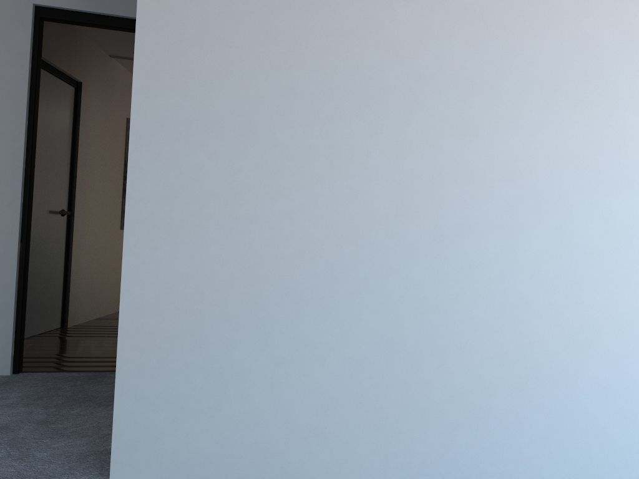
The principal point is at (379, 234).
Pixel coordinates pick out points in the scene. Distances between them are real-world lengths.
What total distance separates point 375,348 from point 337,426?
0.30 metres

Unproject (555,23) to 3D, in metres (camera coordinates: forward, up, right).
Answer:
(1.98, 0.76, 0.63)

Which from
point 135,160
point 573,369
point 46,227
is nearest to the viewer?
point 135,160

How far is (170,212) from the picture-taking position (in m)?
1.85

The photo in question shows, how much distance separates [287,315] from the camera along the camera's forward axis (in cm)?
188

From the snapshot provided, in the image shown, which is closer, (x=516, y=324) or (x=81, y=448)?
(x=516, y=324)

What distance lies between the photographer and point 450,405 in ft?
6.30

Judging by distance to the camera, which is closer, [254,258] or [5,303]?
[254,258]

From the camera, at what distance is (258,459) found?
186 centimetres

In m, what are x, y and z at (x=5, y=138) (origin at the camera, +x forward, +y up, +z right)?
(3.06, 0.53, -2.08)

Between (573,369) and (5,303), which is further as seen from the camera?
(5,303)

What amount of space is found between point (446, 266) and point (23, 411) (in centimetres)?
202

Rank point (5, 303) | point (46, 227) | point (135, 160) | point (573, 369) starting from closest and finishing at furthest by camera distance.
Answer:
1. point (135, 160)
2. point (573, 369)
3. point (5, 303)
4. point (46, 227)

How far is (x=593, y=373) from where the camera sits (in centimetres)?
197

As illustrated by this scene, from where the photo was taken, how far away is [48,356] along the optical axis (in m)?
3.56

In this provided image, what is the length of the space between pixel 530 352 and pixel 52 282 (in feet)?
13.3

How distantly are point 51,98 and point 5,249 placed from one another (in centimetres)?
176

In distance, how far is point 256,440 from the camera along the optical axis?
1860mm

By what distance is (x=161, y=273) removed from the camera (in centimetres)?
184

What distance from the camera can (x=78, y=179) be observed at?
15.5 feet

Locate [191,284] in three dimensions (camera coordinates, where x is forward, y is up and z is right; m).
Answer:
(1.85, -0.17, -0.63)

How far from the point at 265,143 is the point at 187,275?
52cm

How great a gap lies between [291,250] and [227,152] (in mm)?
398
